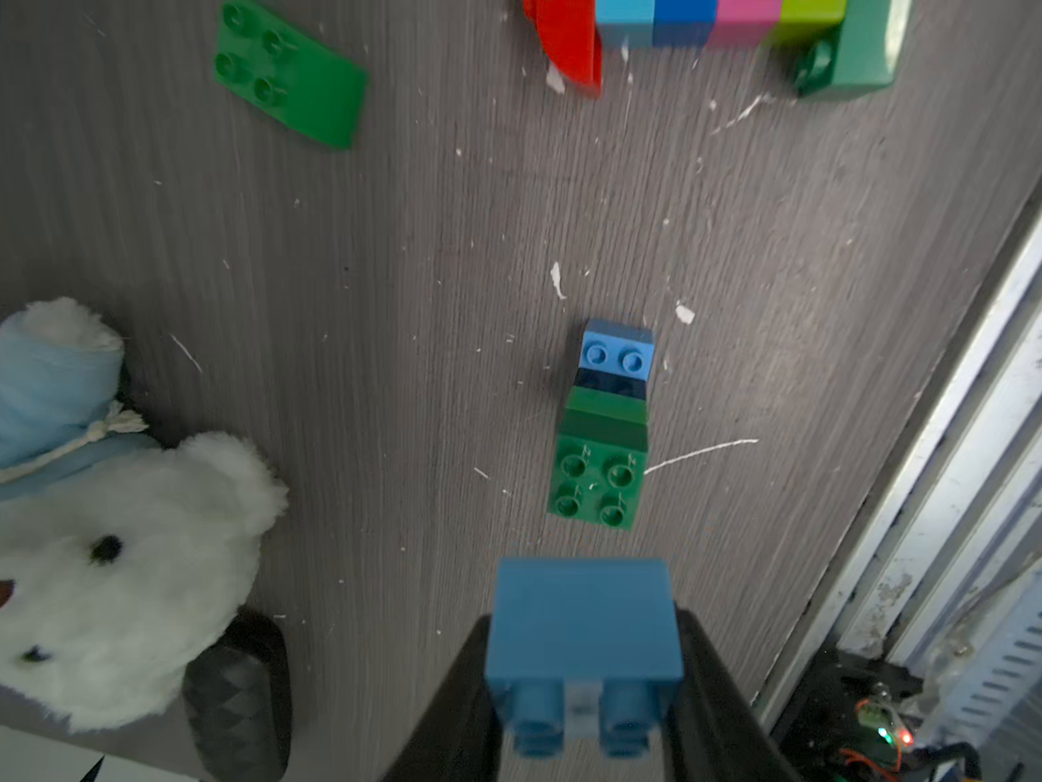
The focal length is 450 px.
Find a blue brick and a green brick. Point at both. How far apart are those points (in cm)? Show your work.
Blue brick: at (585, 642), depth ≈ 7.2 cm
Green brick: at (273, 65), depth ≈ 17.4 cm
Offset across the image ≈ 19.6 cm
Depth offset = 17.4 − 7.2 = 10.2 cm
Straight-line distance = √(offset across the image² + depth offset²) = √(19.6² + 10.2²) = 22.1 cm
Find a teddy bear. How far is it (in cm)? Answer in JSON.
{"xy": [95, 536], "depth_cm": 21.0}
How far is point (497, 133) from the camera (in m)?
0.192
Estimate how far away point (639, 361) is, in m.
0.196
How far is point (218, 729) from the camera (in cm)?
31.3
